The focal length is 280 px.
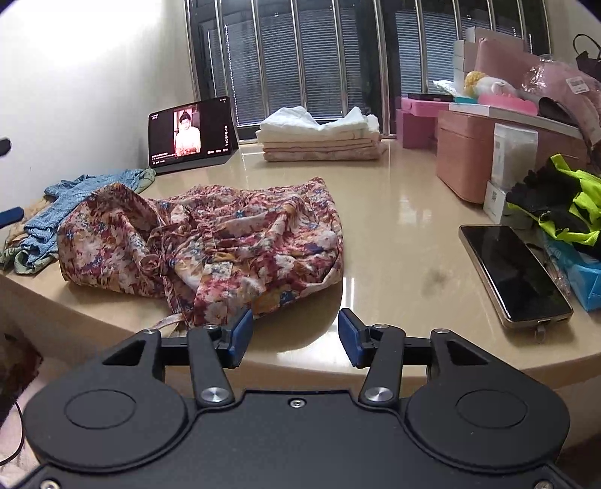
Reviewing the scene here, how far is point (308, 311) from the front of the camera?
0.216 metres

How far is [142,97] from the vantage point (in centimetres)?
76.1

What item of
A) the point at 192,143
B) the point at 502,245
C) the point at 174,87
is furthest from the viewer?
the point at 174,87

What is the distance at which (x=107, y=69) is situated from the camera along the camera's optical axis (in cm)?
57.6

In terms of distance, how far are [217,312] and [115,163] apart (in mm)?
780

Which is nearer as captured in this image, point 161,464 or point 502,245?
point 161,464

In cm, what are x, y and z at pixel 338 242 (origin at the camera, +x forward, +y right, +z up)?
(23.8, 3.6, 0.1)

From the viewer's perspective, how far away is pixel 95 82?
552mm

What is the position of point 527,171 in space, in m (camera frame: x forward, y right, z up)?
(0.255, 0.295, 0.092)

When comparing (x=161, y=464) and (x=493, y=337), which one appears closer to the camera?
(x=161, y=464)

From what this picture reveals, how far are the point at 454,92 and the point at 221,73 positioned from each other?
2.574 ft

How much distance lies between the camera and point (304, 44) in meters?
0.739

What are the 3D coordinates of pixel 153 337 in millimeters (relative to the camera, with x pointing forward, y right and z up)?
(79, -46, -30)

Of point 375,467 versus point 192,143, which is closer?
point 375,467

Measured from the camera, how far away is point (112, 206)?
0.942 ft

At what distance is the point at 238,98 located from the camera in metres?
0.894

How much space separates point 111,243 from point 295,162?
45.0cm

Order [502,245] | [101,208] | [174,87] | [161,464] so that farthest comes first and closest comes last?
[174,87]
[101,208]
[502,245]
[161,464]

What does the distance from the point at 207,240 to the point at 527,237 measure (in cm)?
36.7

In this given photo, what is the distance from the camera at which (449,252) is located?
0.262 metres

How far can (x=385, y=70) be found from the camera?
28.29 inches

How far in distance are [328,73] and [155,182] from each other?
0.622 metres

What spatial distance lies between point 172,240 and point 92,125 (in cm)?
65.9
